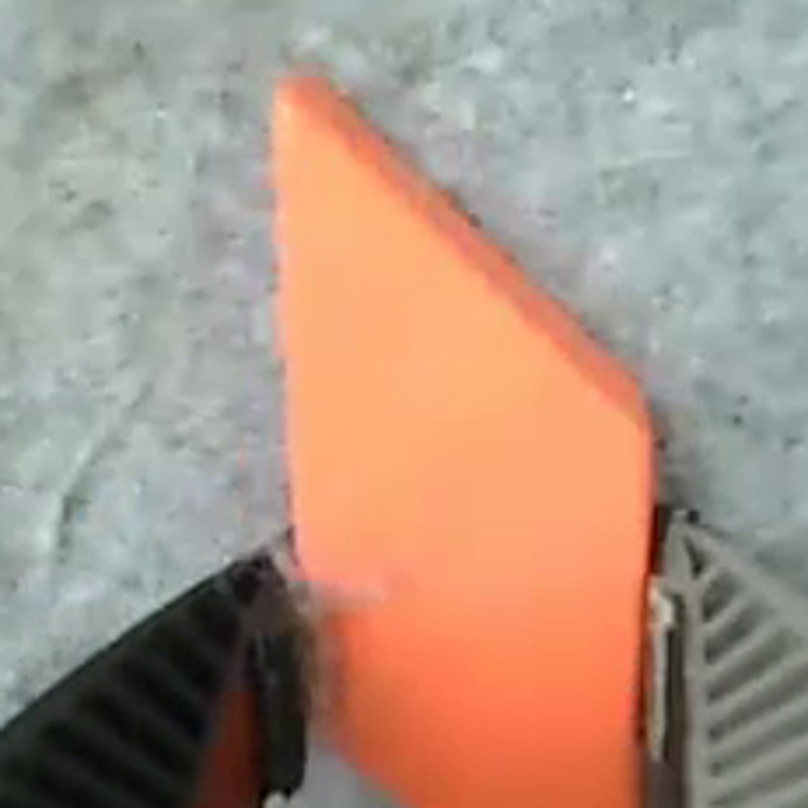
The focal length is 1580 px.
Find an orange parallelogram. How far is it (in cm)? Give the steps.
Position in the image: (470, 445)
Opposite edges: (296, 534), (649, 513)
Apparent span = sqrt((649 - 296)**2 + (534 - 513)**2) = 354 px
True span ~ 2.5 cm
Depth = focal length * true span / apparent span = 1580 * 2.5 / 354 = 11.2 cm
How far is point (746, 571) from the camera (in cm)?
11.0
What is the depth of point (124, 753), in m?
0.100
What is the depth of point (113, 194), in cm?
10.7
